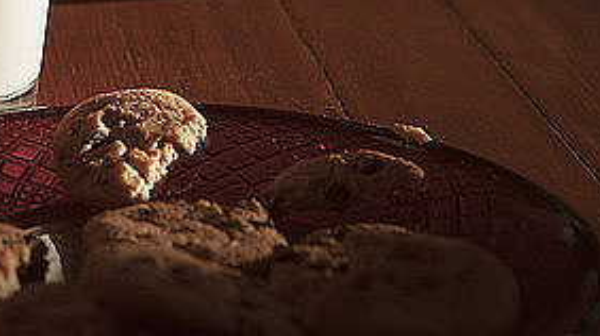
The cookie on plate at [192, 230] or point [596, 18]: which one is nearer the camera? The cookie on plate at [192, 230]
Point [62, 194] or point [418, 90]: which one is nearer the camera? Point [62, 194]
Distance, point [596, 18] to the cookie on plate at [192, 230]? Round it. 0.40 m
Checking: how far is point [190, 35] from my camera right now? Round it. 1.08 m
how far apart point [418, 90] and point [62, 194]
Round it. 0.22 m
